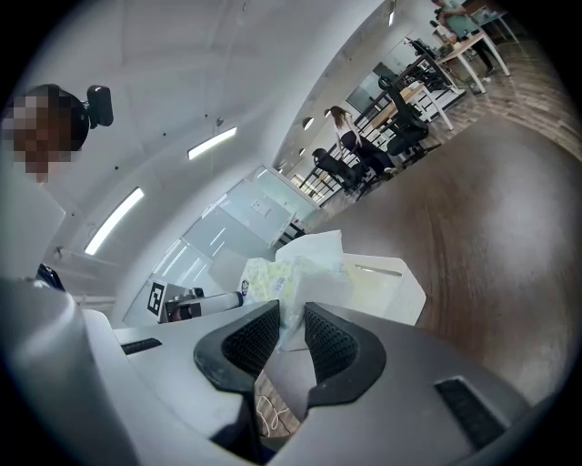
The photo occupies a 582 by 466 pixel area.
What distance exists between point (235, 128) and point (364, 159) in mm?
2541

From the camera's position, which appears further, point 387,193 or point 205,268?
point 205,268

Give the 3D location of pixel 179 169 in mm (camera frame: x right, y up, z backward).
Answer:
(-2453, 1432, -2327)

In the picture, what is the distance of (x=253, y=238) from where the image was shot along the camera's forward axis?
10.138ft

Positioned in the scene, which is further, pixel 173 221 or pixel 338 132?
pixel 173 221

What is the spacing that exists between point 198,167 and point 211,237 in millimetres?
1700

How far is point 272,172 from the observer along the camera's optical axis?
390.3cm

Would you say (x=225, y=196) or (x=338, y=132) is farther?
(x=225, y=196)

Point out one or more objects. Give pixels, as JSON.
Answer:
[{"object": "container", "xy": [396, 288]}, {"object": "packet", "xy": [296, 268]}]

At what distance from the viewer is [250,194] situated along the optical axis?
3418 millimetres

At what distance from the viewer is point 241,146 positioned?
3338mm

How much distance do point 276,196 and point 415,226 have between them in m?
3.709

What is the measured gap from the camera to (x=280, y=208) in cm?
364.9

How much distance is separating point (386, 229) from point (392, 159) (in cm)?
262.1

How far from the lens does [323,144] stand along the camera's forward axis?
5820 mm

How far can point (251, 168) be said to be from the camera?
364.3 cm

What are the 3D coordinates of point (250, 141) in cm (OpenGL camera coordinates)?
(-123.2, 277.6, -350.6)

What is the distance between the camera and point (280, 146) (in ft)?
11.276
